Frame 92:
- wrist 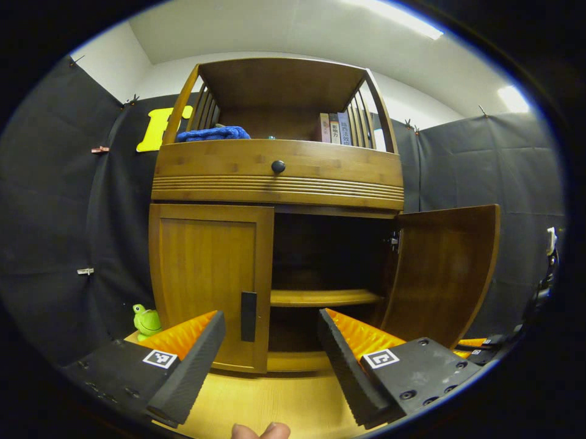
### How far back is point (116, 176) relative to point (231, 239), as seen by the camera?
11.5 in

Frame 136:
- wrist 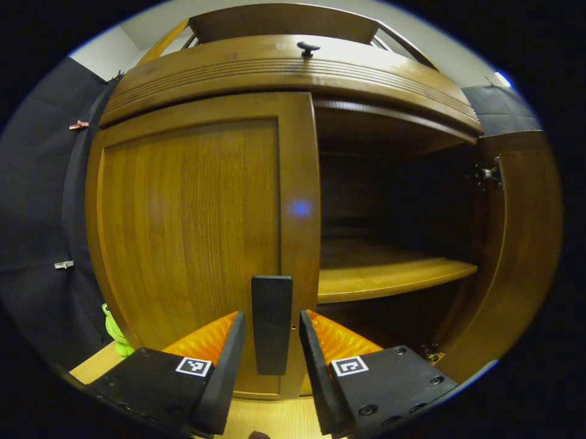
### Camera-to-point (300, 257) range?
6.6 in

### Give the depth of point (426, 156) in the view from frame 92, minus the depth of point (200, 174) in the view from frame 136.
34.8 in

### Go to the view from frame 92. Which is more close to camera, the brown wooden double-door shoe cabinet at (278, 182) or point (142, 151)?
the brown wooden double-door shoe cabinet at (278, 182)

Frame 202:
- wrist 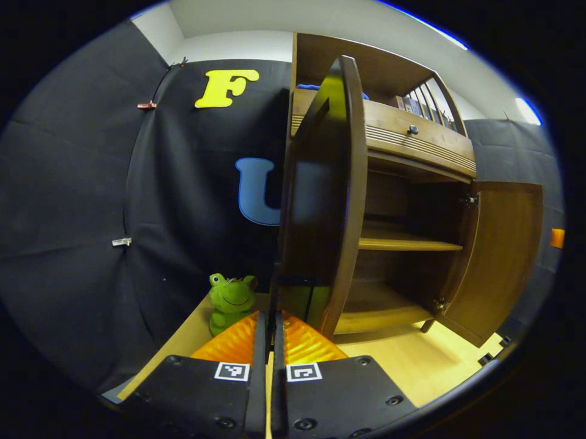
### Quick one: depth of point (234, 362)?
2.5 in

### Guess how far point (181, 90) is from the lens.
25.2 in

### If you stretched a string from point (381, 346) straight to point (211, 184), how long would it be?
37.2 in

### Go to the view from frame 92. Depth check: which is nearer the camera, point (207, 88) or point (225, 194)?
point (225, 194)

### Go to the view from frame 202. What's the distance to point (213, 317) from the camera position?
18.2 in

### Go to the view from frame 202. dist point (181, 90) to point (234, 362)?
43.8 in

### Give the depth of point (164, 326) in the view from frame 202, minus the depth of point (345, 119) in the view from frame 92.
4.6 in

